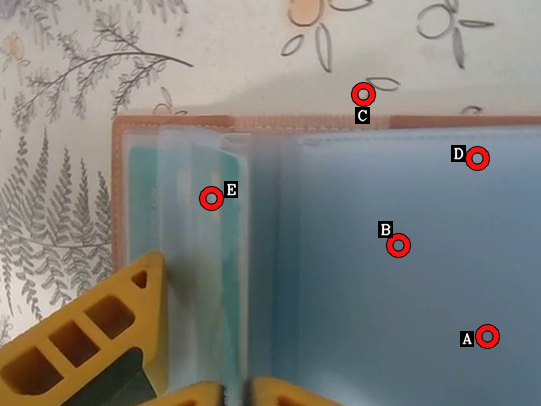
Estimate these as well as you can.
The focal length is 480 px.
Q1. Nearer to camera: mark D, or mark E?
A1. mark D

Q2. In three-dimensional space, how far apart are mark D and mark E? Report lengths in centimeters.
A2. 6.5

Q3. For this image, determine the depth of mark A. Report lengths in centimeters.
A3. 9.3

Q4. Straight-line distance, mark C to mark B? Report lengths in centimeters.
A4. 3.4

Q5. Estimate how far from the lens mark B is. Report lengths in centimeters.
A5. 10.4

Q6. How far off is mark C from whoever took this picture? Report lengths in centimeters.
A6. 10.9

